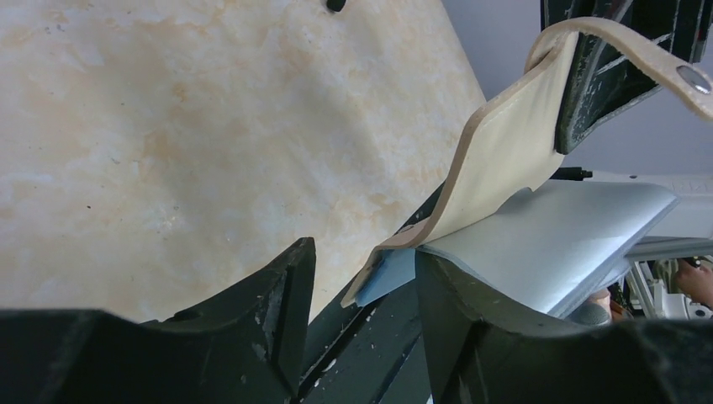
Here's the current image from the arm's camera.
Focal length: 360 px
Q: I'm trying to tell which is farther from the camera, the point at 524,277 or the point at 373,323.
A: the point at 373,323
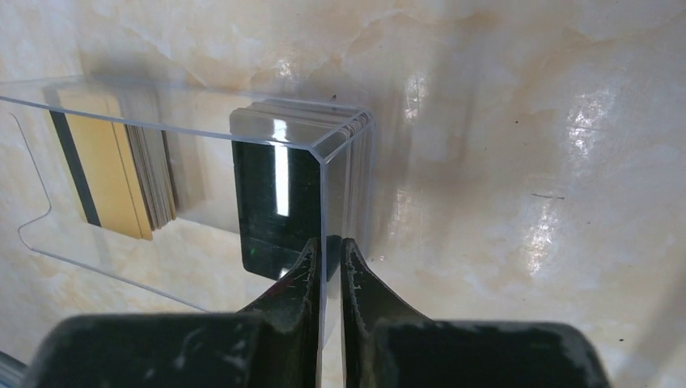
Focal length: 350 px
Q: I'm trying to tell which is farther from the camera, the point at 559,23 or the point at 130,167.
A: the point at 130,167
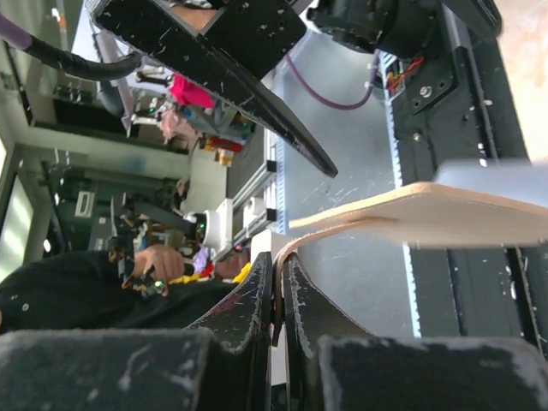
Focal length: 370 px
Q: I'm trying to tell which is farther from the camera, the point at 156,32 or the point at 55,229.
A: the point at 55,229
